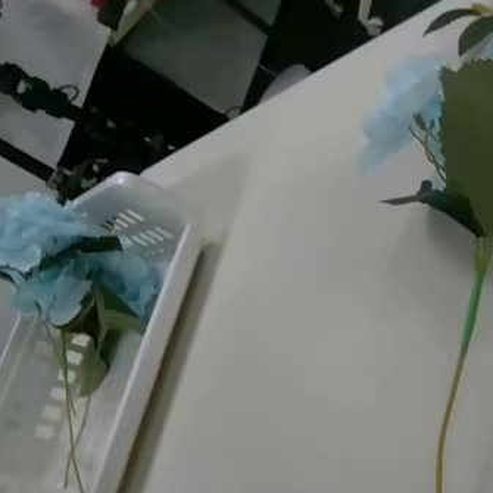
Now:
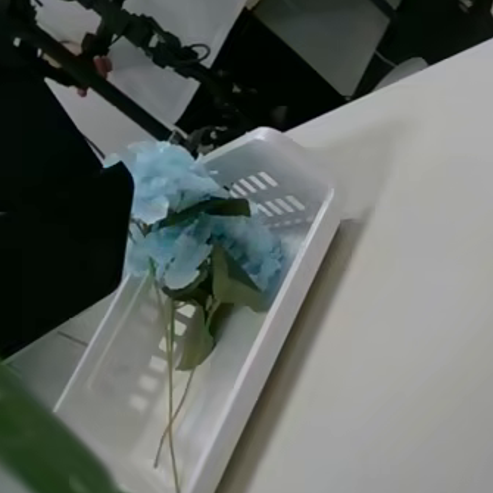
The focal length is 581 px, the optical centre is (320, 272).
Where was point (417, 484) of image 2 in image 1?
[261, 458]
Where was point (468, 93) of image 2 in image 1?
[294, 125]
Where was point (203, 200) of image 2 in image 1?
[76, 242]
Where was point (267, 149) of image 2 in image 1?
[127, 191]
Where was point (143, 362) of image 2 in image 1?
[45, 394]
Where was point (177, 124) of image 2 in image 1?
[58, 163]
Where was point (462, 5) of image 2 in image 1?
[334, 11]
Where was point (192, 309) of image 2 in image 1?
[85, 339]
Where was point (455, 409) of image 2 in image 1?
[285, 394]
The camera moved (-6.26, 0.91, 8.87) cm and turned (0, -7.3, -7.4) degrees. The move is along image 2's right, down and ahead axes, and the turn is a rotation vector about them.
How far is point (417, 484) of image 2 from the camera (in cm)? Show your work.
Same point in image 1: (261, 458)
Lens distortion: small
Without the rotation = (261, 458) rotated by (0, 7.3, 7.4) degrees = (312, 452)
Disparity in x = 312 - 417 = -105 px
Pixels from centre = 312 - 320 = -8 px
Depth = (focal length * move right - pixels from centre * move ahead) / disparity = (581 * (-6.26) - (-8) * 8.87) / (-105) = (-3637.06 - (-70.96)) / (-105) = -3566.1 / (-105) = 34.0 cm
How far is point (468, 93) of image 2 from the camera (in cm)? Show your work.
Same point in image 1: (294, 125)
Lens distortion: small
Without the rotation = (294, 125) rotated by (0, 7.3, 7.4) degrees = (387, 127)
Disparity in x = 387 - 468 = -81 px
Pixels from centre = 387 - 320 = 67 px
Depth = (focal length * move right - pixels from centre * move ahead) / disparity = (581 * (-6.26) - 67 * 8.87) / (-81) = (-3637.06 - 594.29) / (-81) = -4231.35 / (-81) = 52.2 cm
